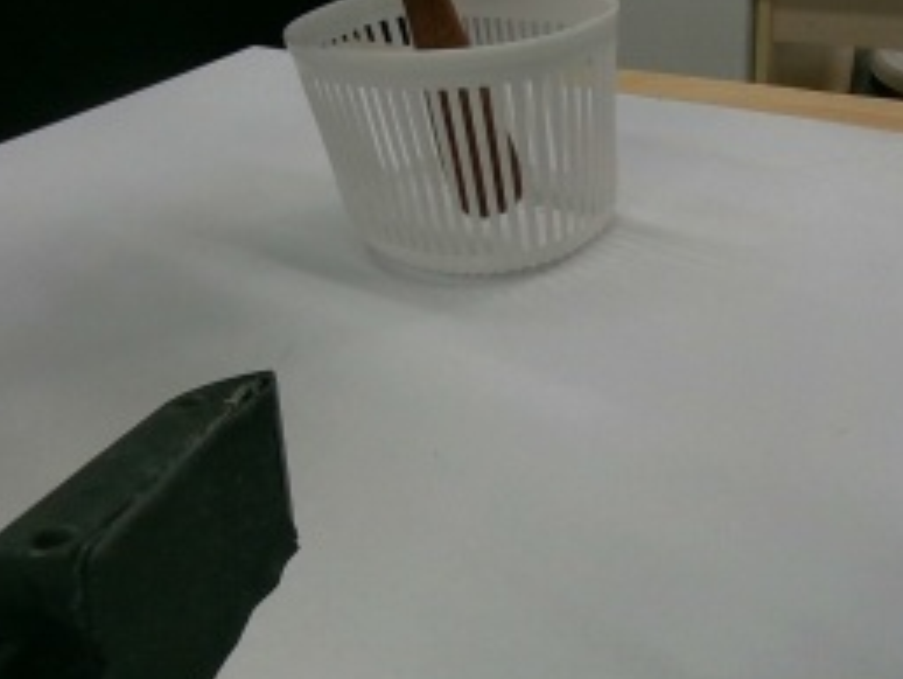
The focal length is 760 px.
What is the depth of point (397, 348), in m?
0.286
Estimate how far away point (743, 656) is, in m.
0.174
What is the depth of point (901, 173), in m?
0.354
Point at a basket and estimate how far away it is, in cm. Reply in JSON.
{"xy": [474, 141], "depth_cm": 27.9}
